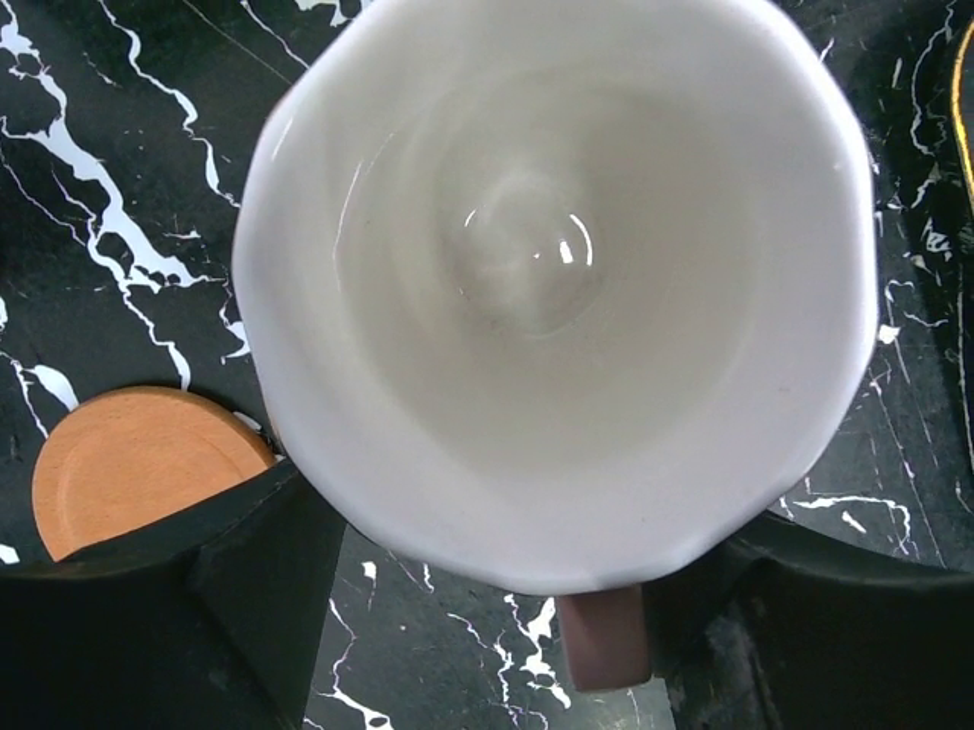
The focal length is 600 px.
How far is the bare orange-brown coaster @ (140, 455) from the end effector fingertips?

0.126 m in a straight line.

